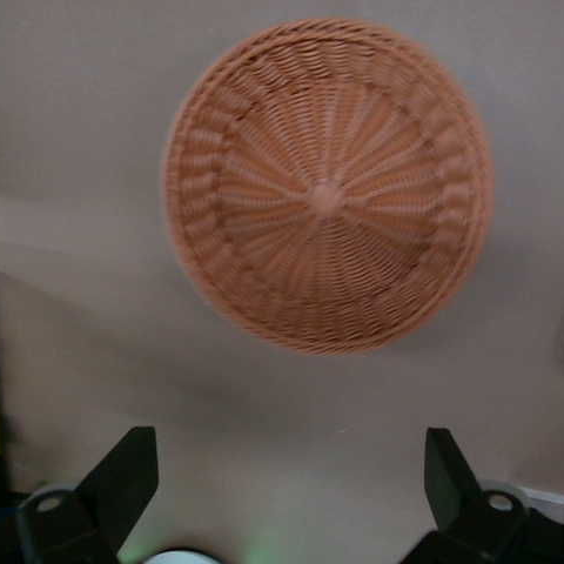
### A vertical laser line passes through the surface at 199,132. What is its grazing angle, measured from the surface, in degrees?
30 deg.

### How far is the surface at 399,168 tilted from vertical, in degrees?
89 deg.

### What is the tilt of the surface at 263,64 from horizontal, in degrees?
54 deg.

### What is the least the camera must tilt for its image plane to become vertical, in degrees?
68 deg.

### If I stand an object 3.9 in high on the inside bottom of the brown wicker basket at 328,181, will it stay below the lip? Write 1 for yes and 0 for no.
0

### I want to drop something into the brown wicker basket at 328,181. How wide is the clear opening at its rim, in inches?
10.8 in.

